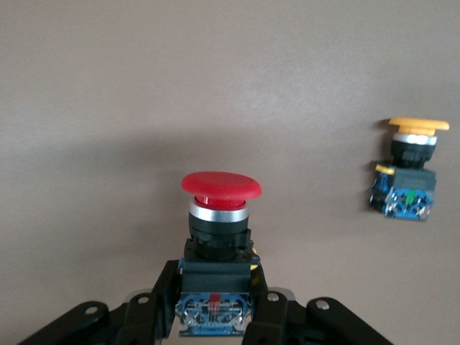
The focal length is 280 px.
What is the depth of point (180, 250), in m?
0.250
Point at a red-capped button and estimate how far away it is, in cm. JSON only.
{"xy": [224, 190], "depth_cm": 12.4}
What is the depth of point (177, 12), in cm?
21.5
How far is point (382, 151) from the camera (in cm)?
23.4
